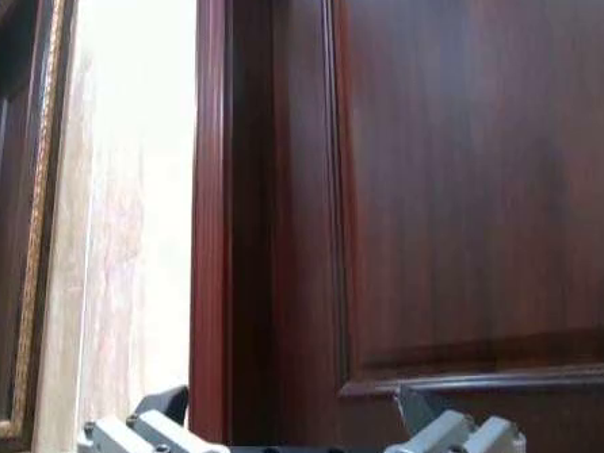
the surface at (210, 399) depth = 24 in
the surface at (23, 38) distance from viewpoint = 61 in
the surface at (263, 371) camera distance = 26 in
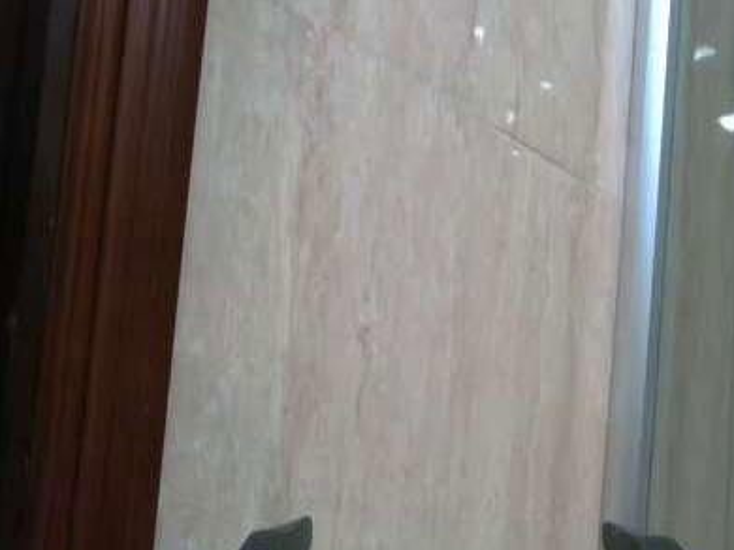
the surface at (96, 268) depth = 13 in
the surface at (727, 187) distance from viewpoint = 24 in
the surface at (396, 38) camera distance = 19 in
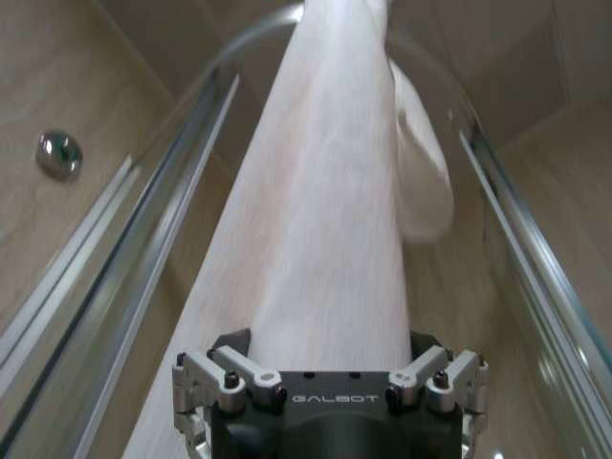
the surface at (585, 270) depth = 34 in
the surface at (206, 188) distance from viewpoint = 46 in
the surface at (14, 176) camera distance = 27 in
